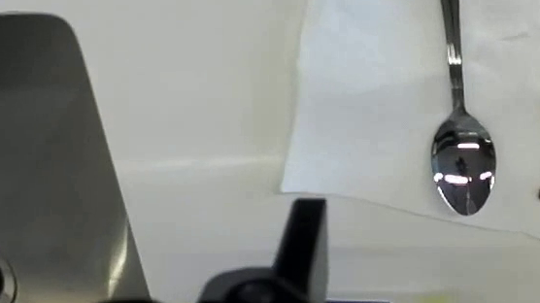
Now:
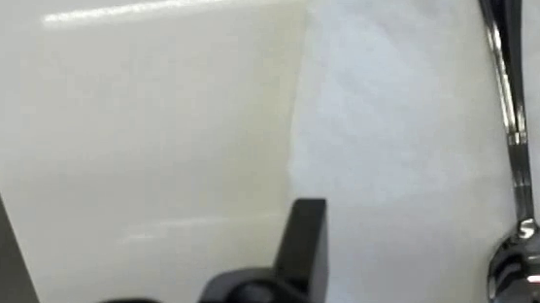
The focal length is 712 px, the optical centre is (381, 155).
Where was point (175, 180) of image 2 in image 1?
[216, 72]
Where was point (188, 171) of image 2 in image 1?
[226, 66]
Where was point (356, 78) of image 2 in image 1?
[347, 3]
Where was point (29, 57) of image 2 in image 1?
out of view
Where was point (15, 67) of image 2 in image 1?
out of view
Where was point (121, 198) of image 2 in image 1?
[177, 84]
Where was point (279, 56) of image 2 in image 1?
out of view
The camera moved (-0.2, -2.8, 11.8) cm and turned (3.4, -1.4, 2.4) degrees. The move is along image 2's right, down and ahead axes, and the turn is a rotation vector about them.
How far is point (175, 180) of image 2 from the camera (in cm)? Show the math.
In image 1: (216, 72)
Lens distortion: small
With the camera's turn undone = (216, 72) rotated by (-3.4, 1.4, -2.4) degrees = (233, 121)
Disparity in y = 121 - 180 = -59 px
Pixels from centre = 121 - 155 = -34 px
Depth = (focal length * move down - pixels from centre * move ahead) / disparity = (712 * (-2.8) - (-34) * 11.8) / (-59) = (-1993.6 - (-401.2)) / (-59) = -1592.4 / (-59) = 27.0 cm
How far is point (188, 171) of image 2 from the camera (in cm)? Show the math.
In image 1: (226, 66)
Lens distortion: small
With the camera's turn undone = (226, 66) rotated by (-3.4, 1.4, -2.4) degrees = (242, 115)
Disparity in y = 115 - 171 = -56 px
Pixels from centre = 115 - 155 = -40 px
Depth = (focal length * move down - pixels from centre * move ahead) / disparity = (712 * (-2.8) - (-40) * 11.8) / (-56) = (-1993.6 - (-472)) / (-56) = -1521.6 / (-56) = 27.2 cm
